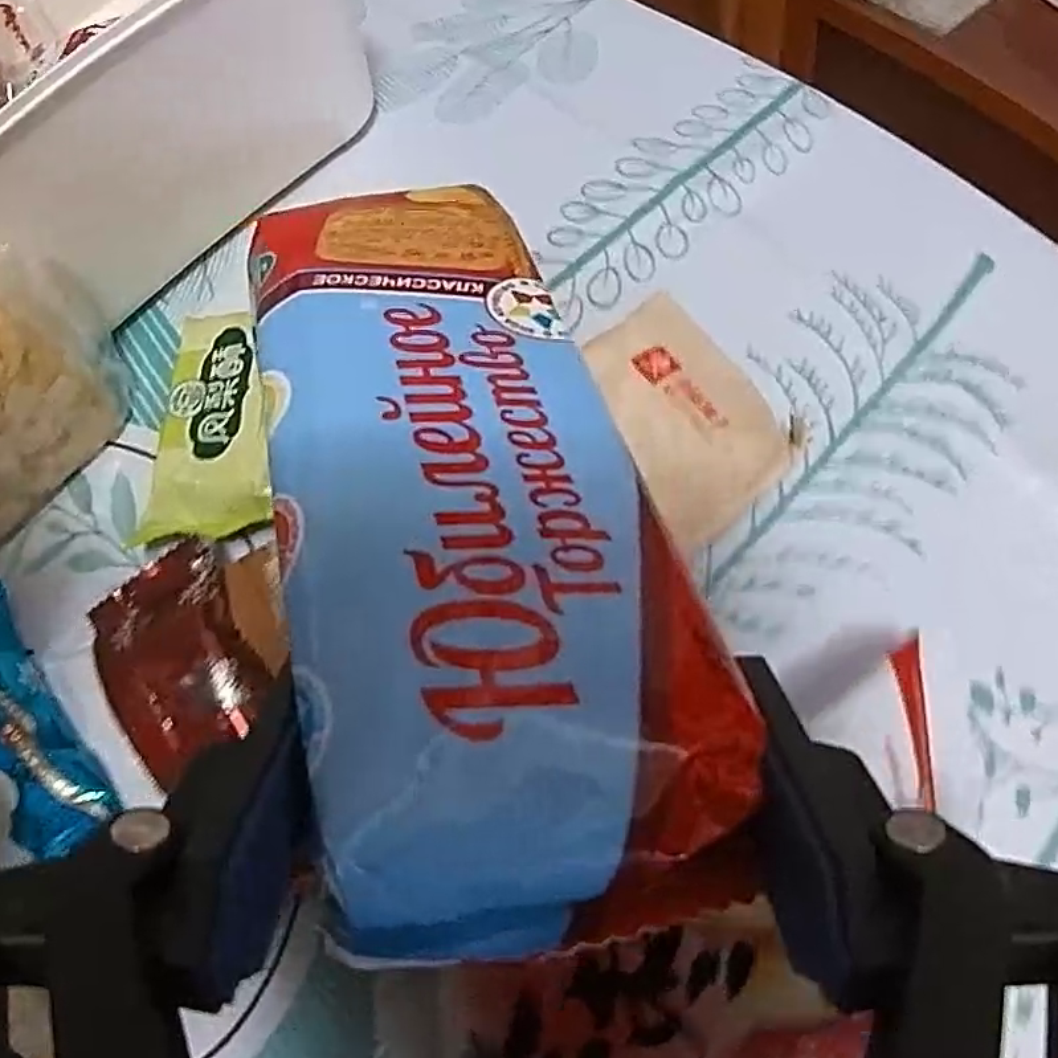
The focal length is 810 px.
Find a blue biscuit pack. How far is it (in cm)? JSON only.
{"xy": [457, 583], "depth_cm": 10.1}
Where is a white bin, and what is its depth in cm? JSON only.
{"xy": [205, 80], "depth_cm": 18.9}
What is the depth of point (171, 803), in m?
0.080
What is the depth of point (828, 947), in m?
0.065
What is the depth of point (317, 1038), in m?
0.136
